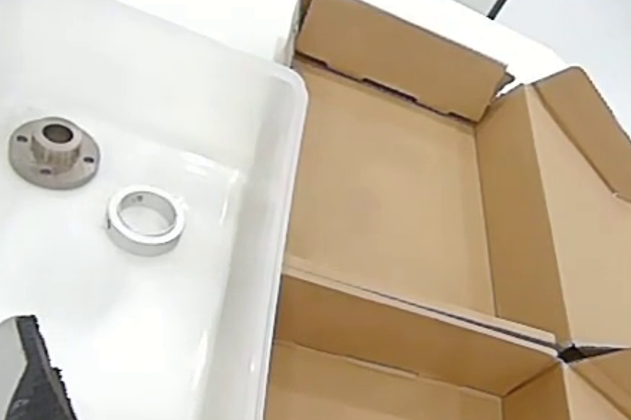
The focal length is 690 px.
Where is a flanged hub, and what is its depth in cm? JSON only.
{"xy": [58, 147], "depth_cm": 43.9}
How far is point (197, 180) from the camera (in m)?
0.505
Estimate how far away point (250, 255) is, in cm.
42.6
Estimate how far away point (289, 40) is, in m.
0.623
